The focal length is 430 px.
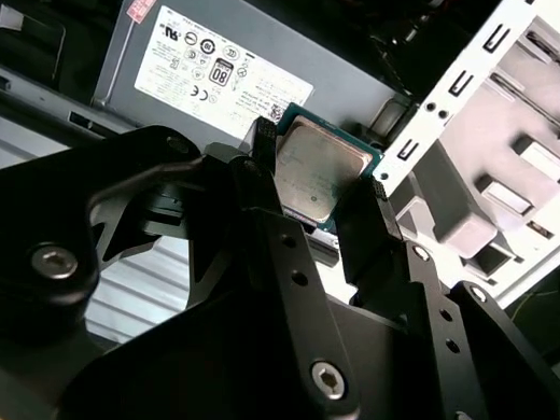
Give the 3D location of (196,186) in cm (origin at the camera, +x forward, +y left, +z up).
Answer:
(10.7, 2.1, 0.6)

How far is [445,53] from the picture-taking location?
22.6 cm

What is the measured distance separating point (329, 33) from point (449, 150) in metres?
0.193

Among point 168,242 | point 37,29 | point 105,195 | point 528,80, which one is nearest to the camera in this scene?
point 105,195

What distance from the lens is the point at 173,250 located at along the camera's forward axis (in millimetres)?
473

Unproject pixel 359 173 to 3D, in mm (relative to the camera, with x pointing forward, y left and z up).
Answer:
(148, -28, 13)

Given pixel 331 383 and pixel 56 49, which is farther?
pixel 56 49

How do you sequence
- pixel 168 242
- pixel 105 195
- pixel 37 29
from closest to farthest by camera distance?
pixel 105 195
pixel 37 29
pixel 168 242

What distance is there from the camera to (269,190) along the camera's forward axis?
0.108 m

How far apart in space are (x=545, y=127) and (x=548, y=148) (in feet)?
0.070

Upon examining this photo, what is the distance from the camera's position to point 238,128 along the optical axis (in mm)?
218

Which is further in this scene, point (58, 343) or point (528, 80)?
point (528, 80)

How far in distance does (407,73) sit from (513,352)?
19.2 cm

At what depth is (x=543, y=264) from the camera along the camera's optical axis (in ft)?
1.515

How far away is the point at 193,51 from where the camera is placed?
19.8 centimetres

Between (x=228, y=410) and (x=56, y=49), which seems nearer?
(x=228, y=410)

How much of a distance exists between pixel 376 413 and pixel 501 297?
1.610ft

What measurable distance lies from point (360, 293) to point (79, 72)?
0.201 metres

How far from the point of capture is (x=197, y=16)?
0.189 metres

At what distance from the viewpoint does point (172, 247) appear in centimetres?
47.1

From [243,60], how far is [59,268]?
156 mm

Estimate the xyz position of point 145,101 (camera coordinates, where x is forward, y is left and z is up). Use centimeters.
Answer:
(21.2, 6.7, 5.4)

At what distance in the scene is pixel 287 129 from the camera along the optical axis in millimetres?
141
